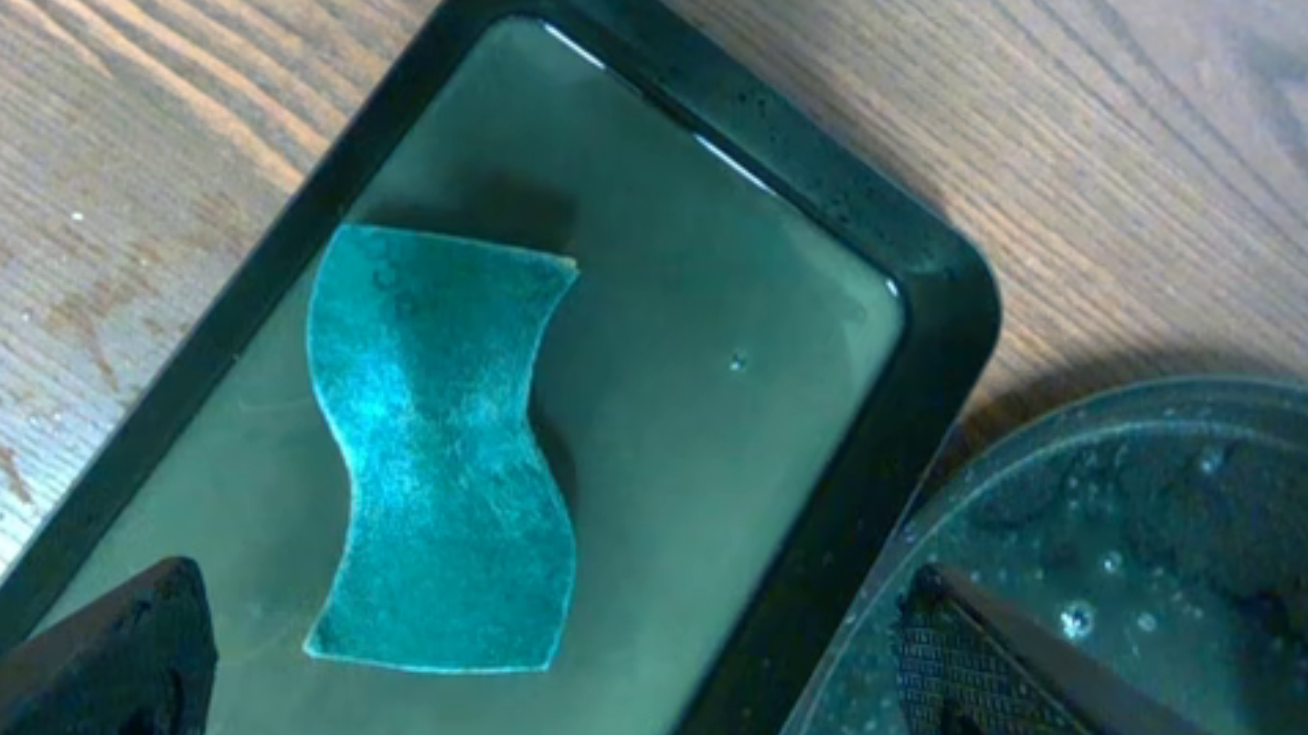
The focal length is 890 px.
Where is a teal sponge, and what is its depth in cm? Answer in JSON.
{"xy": [445, 453], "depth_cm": 23.5}
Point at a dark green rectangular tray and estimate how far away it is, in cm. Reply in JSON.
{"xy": [771, 322], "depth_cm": 29.0}
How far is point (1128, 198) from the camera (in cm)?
32.5
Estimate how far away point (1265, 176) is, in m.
0.338
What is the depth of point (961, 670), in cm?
8.2
